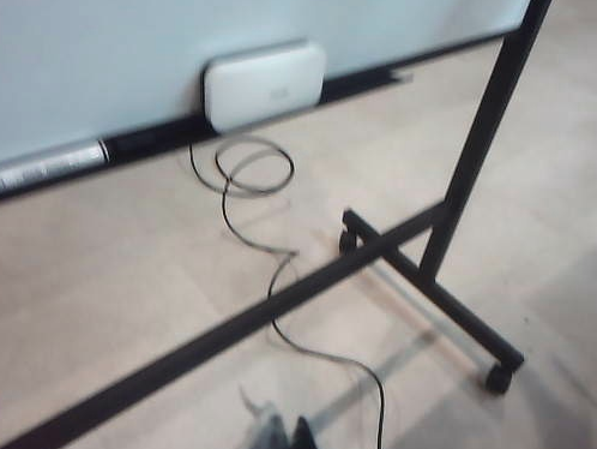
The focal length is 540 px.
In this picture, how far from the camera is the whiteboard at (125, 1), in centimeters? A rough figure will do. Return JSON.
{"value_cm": 41}
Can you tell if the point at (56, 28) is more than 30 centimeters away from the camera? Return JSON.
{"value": true}
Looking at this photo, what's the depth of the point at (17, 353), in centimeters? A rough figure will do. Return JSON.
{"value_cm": 109}
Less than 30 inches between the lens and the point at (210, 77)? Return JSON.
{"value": true}
